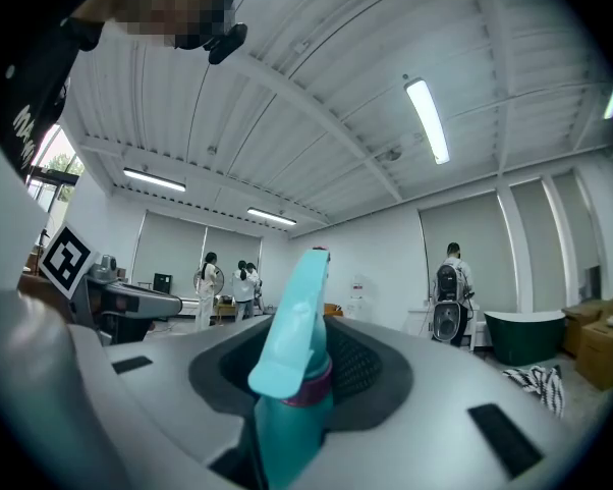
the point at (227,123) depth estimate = 139 cm
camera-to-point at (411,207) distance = 262 cm
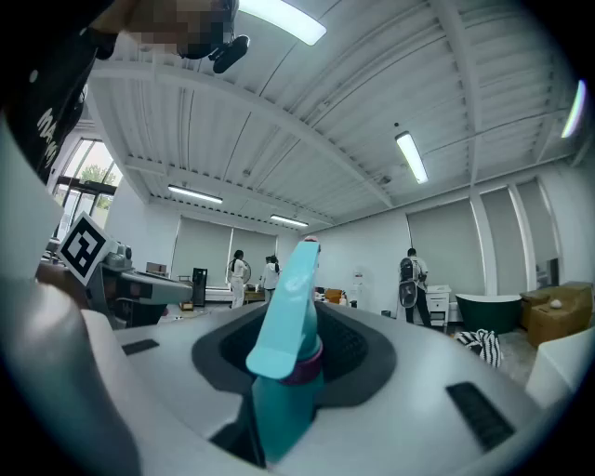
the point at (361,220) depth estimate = 383 cm
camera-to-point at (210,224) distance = 413 cm
